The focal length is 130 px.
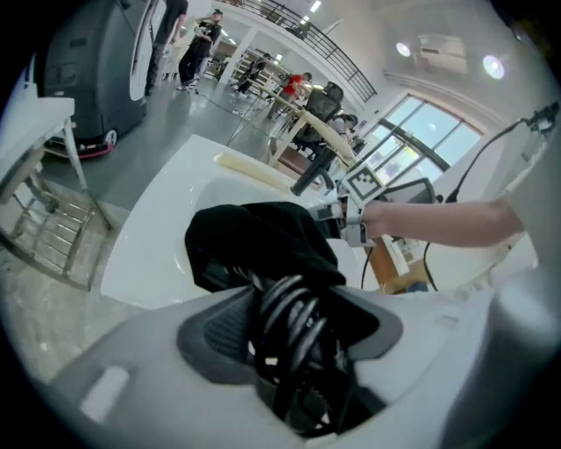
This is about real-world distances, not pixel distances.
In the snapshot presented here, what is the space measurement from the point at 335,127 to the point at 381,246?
5.266ft

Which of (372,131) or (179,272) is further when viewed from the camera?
(372,131)

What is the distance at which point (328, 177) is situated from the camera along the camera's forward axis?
337 millimetres

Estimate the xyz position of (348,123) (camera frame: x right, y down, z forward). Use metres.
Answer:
(0.902, -1.454, 1.558)

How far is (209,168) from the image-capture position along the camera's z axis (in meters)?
0.274

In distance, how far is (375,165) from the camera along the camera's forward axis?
417.6 cm

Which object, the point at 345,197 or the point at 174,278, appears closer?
the point at 174,278

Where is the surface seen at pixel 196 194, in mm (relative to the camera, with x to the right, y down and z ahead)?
(-172, -55, 223)

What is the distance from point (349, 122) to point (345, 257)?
2.066m

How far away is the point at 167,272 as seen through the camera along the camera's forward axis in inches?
5.29

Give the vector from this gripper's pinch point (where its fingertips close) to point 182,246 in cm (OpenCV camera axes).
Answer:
(-16.1, -1.8, 5.6)

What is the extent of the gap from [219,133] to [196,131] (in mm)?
276

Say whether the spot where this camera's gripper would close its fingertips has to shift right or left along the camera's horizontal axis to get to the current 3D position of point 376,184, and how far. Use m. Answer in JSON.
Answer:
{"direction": "right", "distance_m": 0.160}

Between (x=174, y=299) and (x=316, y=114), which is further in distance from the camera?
(x=316, y=114)

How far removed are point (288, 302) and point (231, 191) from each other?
0.295 metres

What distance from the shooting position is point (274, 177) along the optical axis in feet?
1.322

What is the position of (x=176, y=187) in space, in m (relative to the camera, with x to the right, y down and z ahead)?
(-0.204, -0.066, 0.201)

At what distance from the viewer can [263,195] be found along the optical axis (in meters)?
0.360

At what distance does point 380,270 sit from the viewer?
999mm

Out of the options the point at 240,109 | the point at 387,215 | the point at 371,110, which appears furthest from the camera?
the point at 371,110

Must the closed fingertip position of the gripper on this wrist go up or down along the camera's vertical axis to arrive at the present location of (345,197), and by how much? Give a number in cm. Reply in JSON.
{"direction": "up", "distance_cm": 10.2}

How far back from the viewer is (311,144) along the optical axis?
1.610 m

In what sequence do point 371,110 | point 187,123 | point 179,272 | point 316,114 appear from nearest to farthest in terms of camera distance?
1. point 179,272
2. point 187,123
3. point 316,114
4. point 371,110

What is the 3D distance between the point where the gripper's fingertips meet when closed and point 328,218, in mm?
185

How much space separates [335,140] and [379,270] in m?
1.114

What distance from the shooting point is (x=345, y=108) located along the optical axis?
4483 millimetres

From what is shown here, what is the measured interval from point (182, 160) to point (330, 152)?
0.366 meters
